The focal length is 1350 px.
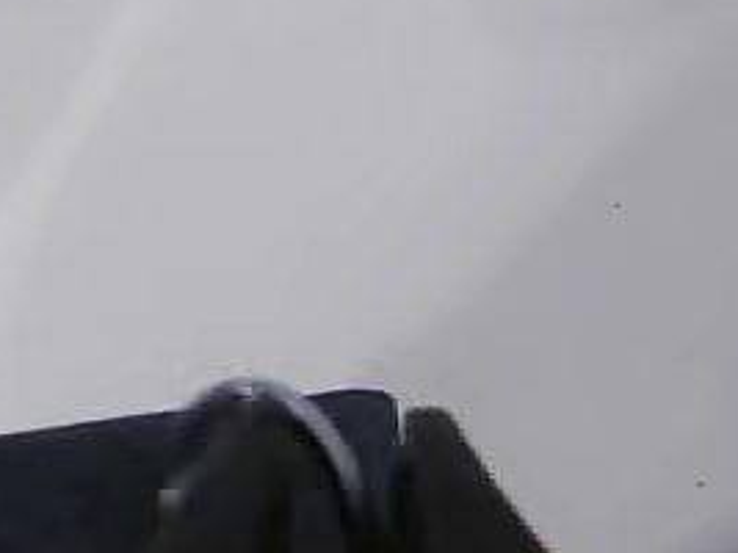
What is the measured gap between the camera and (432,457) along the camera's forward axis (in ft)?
0.350

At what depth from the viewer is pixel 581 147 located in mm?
298

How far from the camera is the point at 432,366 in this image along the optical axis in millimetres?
309

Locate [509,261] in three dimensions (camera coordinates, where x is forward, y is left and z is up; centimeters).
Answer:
(30.2, -3.1, 0.3)

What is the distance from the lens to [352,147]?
13.73 inches

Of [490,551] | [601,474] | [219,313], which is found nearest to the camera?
[490,551]

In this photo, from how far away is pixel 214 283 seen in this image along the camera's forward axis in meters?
0.371

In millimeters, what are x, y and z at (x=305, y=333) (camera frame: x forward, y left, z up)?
(341, 16, -14)

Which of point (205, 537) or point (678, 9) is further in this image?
point (678, 9)

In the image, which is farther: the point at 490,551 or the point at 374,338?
the point at 374,338

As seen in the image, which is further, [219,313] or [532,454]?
[219,313]

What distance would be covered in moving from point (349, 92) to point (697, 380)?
13.4 cm

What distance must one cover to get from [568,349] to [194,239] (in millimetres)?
136

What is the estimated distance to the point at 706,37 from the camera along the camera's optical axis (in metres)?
0.284

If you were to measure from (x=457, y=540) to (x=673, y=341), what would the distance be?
184mm

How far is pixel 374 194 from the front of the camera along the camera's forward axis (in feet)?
1.109

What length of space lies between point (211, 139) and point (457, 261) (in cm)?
10.9

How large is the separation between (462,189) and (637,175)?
47 mm

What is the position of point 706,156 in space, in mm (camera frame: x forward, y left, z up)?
(275, -68, 24)

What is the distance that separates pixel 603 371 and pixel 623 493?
0.082 ft

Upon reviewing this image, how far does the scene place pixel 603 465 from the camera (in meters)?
0.273

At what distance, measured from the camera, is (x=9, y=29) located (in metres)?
0.499

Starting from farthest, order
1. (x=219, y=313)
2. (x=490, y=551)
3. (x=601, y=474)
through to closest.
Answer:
1. (x=219, y=313)
2. (x=601, y=474)
3. (x=490, y=551)
